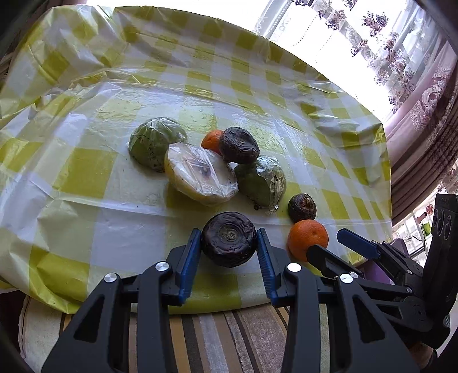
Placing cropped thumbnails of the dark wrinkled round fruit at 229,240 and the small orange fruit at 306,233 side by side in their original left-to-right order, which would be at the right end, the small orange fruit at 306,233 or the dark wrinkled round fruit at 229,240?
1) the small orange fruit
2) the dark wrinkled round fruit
1
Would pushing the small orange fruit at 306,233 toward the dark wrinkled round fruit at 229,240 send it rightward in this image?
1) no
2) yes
1
